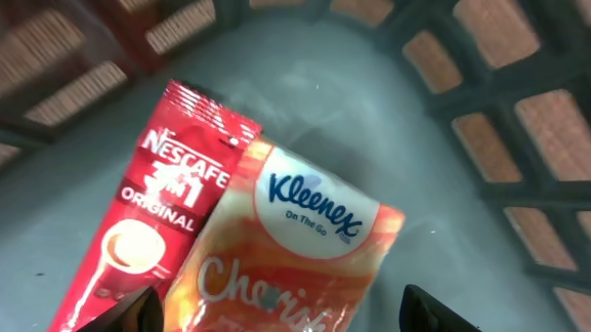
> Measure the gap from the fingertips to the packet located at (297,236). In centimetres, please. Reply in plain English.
approx 2.1 cm
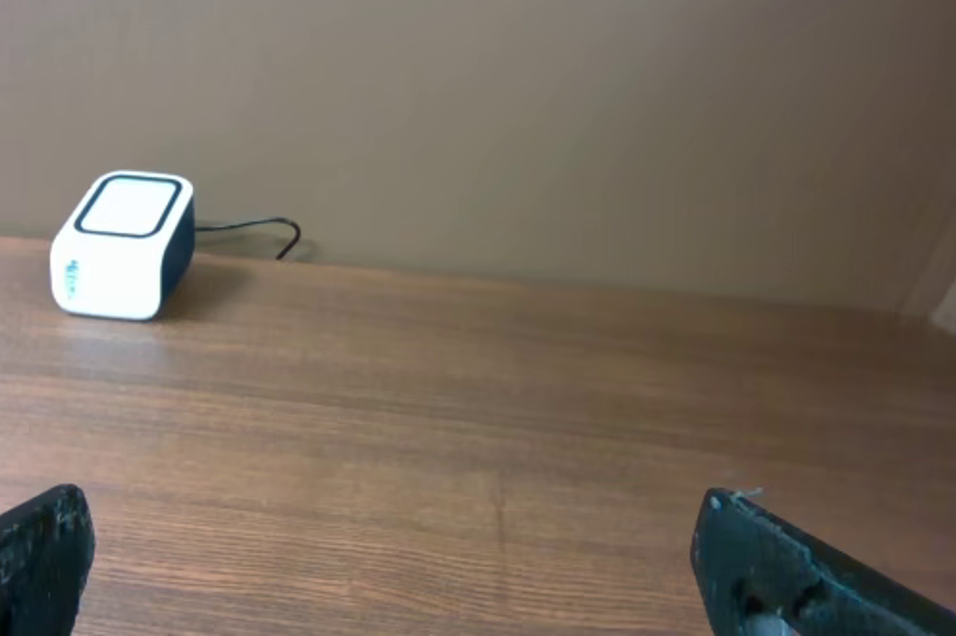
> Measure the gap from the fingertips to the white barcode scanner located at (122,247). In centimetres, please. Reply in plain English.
approx 45.0 cm
